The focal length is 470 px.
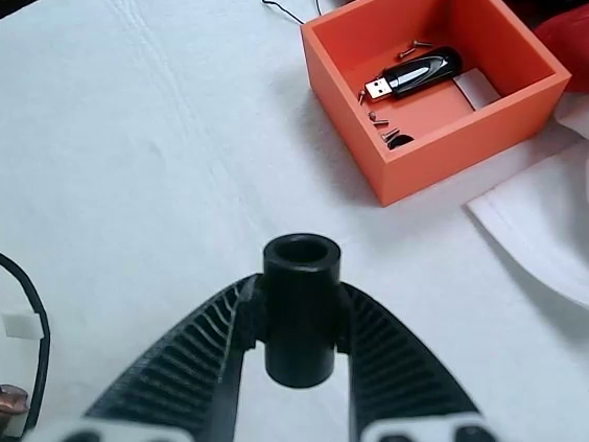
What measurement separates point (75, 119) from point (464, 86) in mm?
254

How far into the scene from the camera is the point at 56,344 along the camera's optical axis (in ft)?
0.866

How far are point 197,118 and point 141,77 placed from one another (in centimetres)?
5.7

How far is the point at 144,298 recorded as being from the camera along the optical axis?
0.872 feet

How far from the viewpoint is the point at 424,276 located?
244mm

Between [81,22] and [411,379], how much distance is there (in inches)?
14.65

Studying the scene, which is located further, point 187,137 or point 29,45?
point 29,45

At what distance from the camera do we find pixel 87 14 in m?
0.365

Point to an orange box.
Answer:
(431,131)

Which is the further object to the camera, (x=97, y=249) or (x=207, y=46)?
(x=207, y=46)

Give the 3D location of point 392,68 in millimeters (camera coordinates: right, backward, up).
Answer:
(59, -284, 92)

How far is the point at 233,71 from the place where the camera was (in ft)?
1.053

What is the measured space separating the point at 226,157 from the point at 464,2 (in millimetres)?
167

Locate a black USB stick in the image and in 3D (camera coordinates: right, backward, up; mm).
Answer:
(416, 73), at (73, -280, 88)

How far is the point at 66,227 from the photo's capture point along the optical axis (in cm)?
29.3

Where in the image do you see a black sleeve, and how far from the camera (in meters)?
(301, 308), 0.125 meters

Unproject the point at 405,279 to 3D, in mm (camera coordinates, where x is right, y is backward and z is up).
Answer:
(59, -245, -31)

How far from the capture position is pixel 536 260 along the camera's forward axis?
0.772 ft

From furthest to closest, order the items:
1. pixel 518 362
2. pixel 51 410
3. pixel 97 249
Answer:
1. pixel 97 249
2. pixel 51 410
3. pixel 518 362

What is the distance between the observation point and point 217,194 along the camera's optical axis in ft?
0.934
